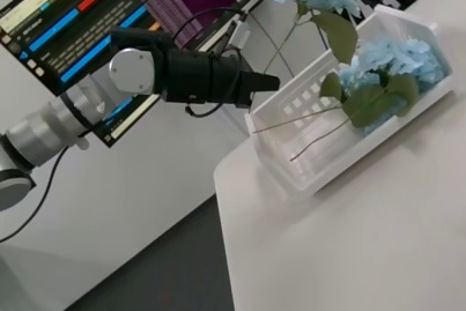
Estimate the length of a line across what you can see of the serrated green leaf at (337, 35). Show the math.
Real size ≈ 4.6 cm
Endpoints: (328, 41), (354, 26)
Size in the image = sqrt((354 - 328)^2 + (41 - 26)^2) = 30 px
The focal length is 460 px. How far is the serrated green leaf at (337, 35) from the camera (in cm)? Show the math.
Depth = focal length * real size / size in the image = 460 * 4.6 / 30 = 70.5 cm
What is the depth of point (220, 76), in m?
0.732
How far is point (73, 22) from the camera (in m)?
1.792
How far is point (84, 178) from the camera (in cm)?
261.5
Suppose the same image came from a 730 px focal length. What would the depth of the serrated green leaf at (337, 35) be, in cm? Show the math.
Depth = focal length * real size / size in the image = 730 * 4.6 / 30 = 111.9 cm
